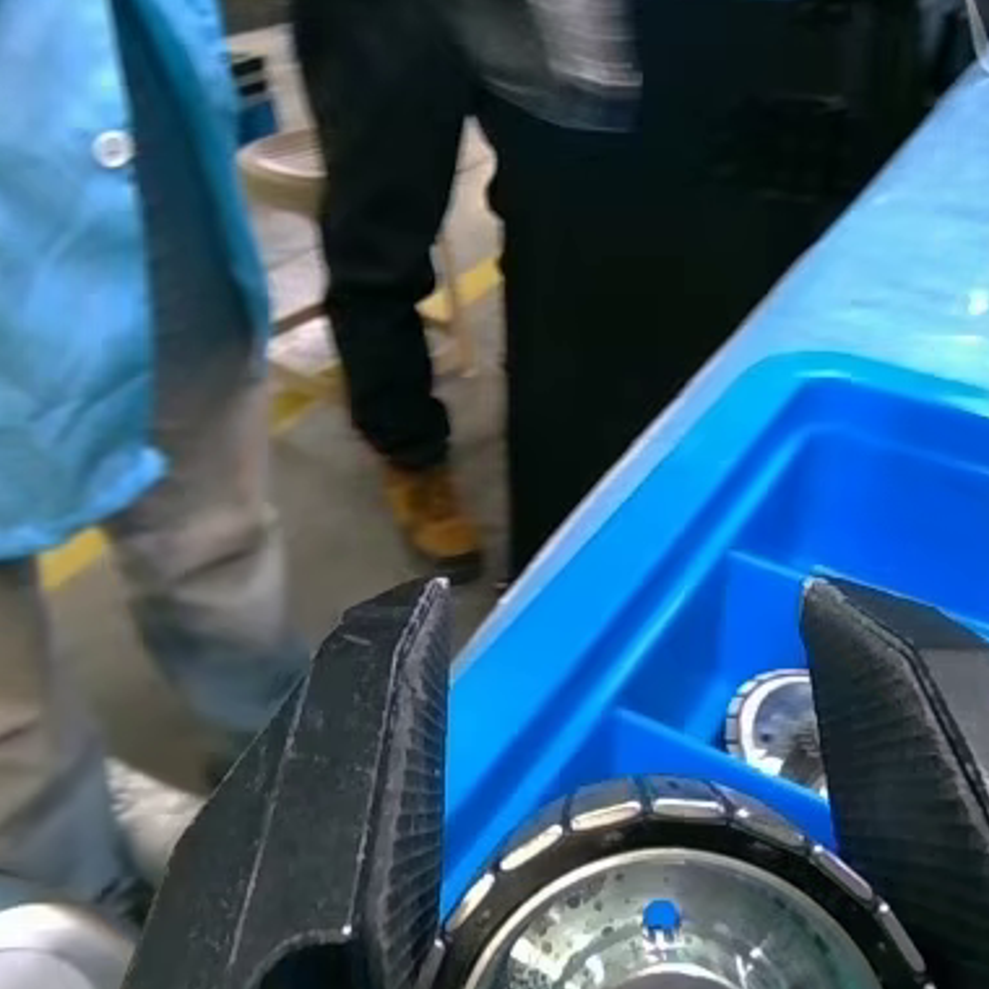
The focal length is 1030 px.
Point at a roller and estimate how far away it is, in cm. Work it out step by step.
Pixel: (667, 985)
Endpoints: (446, 952), (909, 952)
Apparent size = 909 − 446 = 463 px
True size ≈ 3.2 cm
Depth = focal length × true size / apparent size = 1030 × 3.2 / 463 = 7.1 cm
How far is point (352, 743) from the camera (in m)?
0.072
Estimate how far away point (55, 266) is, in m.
0.527
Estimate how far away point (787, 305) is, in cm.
38.6
